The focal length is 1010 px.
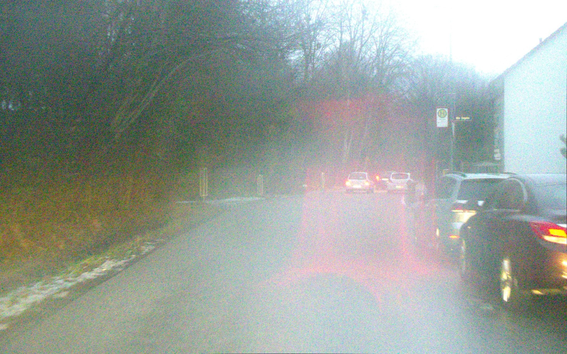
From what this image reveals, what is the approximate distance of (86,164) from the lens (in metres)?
23.5

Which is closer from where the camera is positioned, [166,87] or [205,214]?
[166,87]

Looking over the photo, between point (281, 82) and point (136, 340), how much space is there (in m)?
43.8

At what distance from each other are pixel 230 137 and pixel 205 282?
37.8 metres

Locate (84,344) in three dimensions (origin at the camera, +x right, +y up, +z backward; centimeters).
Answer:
(-164, -142, -844)

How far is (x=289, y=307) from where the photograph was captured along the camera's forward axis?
1071 centimetres

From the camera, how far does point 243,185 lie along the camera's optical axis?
50.7 meters

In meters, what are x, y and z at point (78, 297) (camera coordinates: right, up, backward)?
(-2.30, -1.40, -11.45)

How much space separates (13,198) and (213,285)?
712cm

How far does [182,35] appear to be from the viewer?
2396 cm

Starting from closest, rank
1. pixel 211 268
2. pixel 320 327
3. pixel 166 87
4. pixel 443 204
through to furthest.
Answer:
pixel 320 327 → pixel 211 268 → pixel 443 204 → pixel 166 87

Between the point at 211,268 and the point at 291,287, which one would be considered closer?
the point at 291,287

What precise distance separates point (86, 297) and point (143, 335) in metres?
2.89

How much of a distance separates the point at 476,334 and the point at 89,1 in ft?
39.4

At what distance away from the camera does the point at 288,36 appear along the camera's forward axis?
24413mm

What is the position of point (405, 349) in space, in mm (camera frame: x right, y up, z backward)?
(1026, -1449, -8384)

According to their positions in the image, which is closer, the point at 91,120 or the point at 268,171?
the point at 91,120

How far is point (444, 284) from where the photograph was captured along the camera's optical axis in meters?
13.0

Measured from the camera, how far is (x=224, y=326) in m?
9.39

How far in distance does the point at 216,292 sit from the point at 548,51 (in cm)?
3179

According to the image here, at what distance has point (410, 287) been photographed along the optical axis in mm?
12193

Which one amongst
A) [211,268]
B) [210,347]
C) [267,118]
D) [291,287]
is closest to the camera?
[210,347]

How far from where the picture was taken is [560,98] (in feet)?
133
